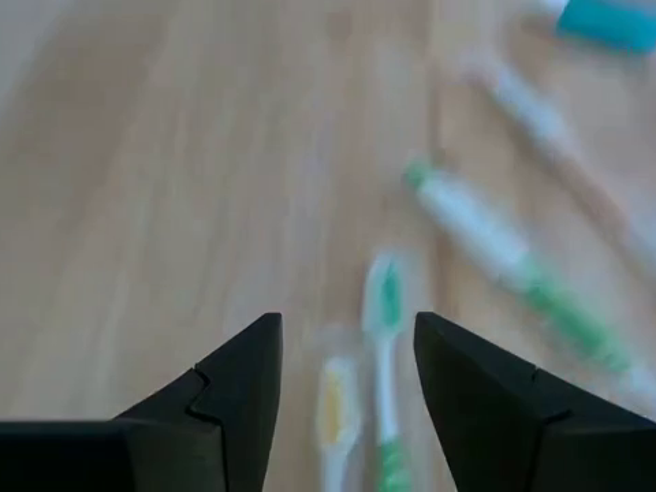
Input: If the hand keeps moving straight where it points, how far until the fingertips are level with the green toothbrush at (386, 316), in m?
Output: 0.060 meters
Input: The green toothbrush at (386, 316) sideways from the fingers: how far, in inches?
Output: right: 0.8 inches
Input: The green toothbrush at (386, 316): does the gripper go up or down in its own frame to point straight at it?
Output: down
